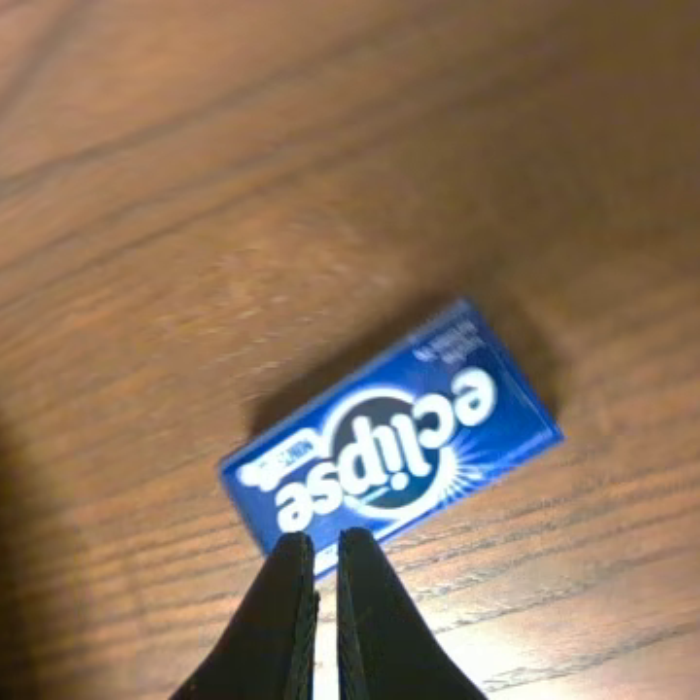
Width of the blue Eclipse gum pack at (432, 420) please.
3.6 cm

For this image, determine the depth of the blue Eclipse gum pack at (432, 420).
14.4 cm

